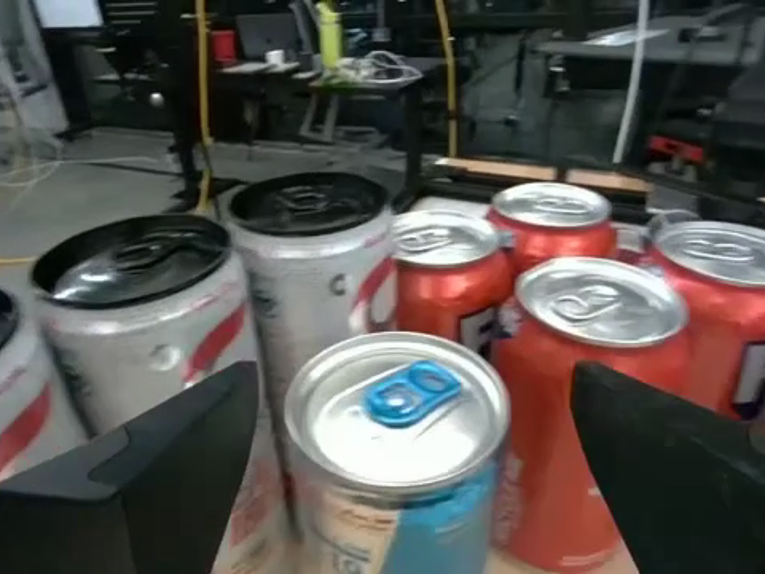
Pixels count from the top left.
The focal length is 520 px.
how much distance between gripper fingers and the blue-tabbed can located at column 396, row 439
(Unit: centimetres) Digits only.
2
